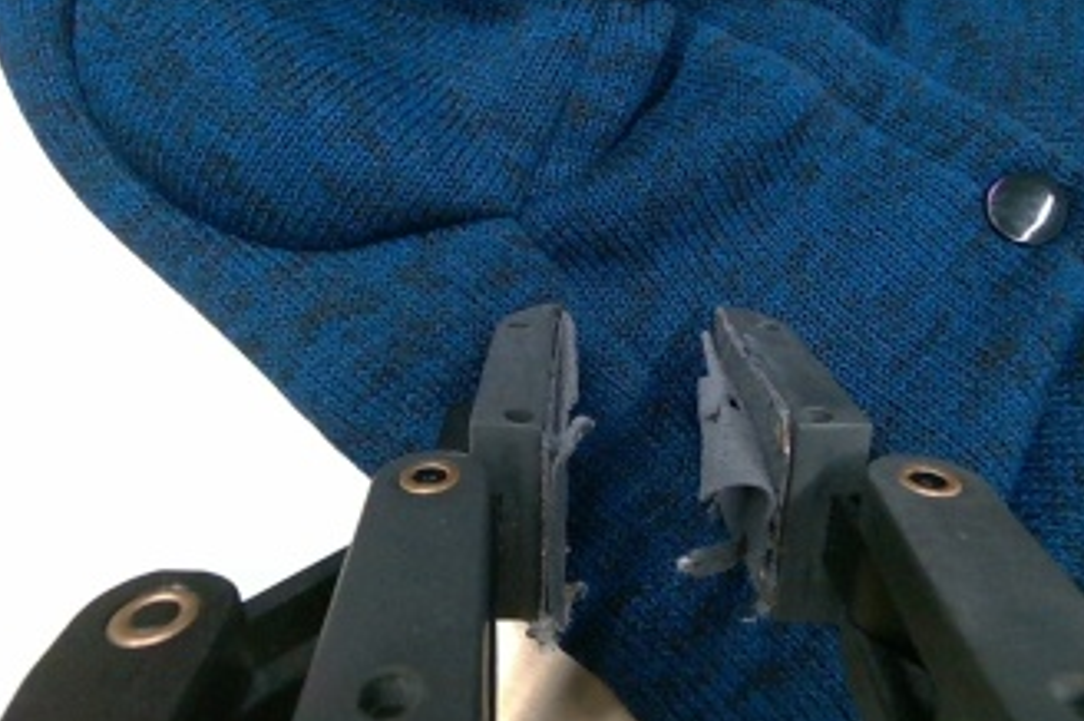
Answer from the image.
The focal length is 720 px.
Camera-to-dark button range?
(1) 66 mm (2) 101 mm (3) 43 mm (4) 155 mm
2
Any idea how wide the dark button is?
11 mm.
